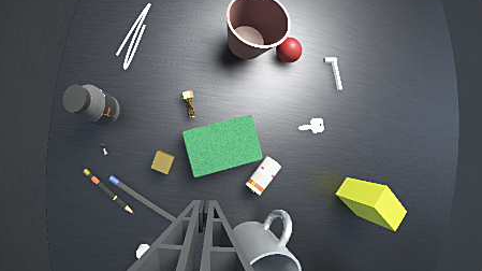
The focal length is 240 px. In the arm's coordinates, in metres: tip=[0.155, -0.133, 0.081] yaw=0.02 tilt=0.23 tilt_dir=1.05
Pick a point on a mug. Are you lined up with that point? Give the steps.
Mug: at (271, 267)
Going straight down, the gripper lands at: (198, 176)
Error right in the picture ≈ 0.102 m
Error up in the picture ≈ -0.132 m
Picture right, in the arm's axes = (cos(yaw), sin(yaw)) = (cos(0.02), sin(0.02)) = (1.000, 0.020)
Picture up, in the arm's axes = (-sin(yaw), cos(yaw)) = (-0.020, 1.000)
Move = error right × picture right + error up × picture up = 0.102 × (1.000, 0.020) + (-0.132) × (-0.020, 1.000) = (0.105, -0.130) m
Target = tip + move = (0.155, -0.133) + (0.105, -0.130) = (0.260, -0.263) m
Distance to move = √(0.105² + (-0.130)²) = 0.167 m
Lined up (within 0.02 m)? 0.167 ≥ 0.02, so no
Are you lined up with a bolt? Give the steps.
Bolt: at (188, 102)
Going straight down, the gripper lands at: (198, 176)
Error right in the picture ≈ -0.016 m
Error up in the picture ≈ 0.098 m
Picture right, in the arm's axes = (cos(yaw), sin(yaw)) = (cos(0.02), sin(0.02)) = (1.000, 0.020)
Picture up, in the arm's axes = (-sin(yaw), cos(yaw)) = (-0.020, 1.000)
Move = error right × picture right + error up × picture up = -0.016 × (1.000, 0.020) + 0.098 × (-0.020, 1.000) = (-0.018, 0.098) m
Target = tip + move = (0.155, -0.133) + (-0.018, 0.098) = (0.137, -0.035) m
Distance to move = √((-0.018)² + 0.098²) = 0.100 m
Lined up (within 0.02 m)? 0.100 ≥ 0.02, so no
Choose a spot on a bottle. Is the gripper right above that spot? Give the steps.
Bottle: at (90, 104)
Going straight down, the gripper lands at: (198, 176)
Error right in the picture ≈ -0.124 m
Error up in the picture ≈ 0.084 m
Picture right, in the arm's axes = (cos(yaw), sin(yaw)) = (cos(0.02), sin(0.02)) = (1.000, 0.020)
Picture up, in the arm's axes = (-sin(yaw), cos(yaw)) = (-0.020, 1.000)
Move = error right × picture right + error up × picture up = -0.124 × (1.000, 0.020) + 0.084 × (-0.020, 1.000) = (-0.126, 0.082) m
Target = tip + move = (0.155, -0.133) + (-0.126, 0.082) = (0.029, -0.051) m
Distance to move = √((-0.126)² + 0.082²) = 0.150 m
Lined up (within 0.02 m)? 0.150 ≥ 0.02, so no
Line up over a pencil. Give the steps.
Pencil: at (142, 199)
Going straight down, the gripper lands at: (198, 176)
Error right in the picture ≈ -0.080 m
Error up in the picture ≈ -0.036 m
Picture right, in the arm's axes = (cos(yaw), sin(yaw)) = (cos(0.02), sin(0.02)) = (1.000, 0.020)
Picture up, in the arm's axes = (-sin(yaw), cos(yaw)) = (-0.020, 1.000)
Move = error right × picture right + error up × picture up = -0.080 × (1.000, 0.020) + (-0.036) × (-0.020, 1.000) = (-0.079, -0.038) m
Target = tip + move = (0.155, -0.133) + (-0.079, -0.038) = (0.076, -0.171) m
Distance to move = √((-0.079)² + (-0.038)²) = 0.088 m
Lined up to begin with (within 0.02 m)? 0.088 ≥ 0.02, so no
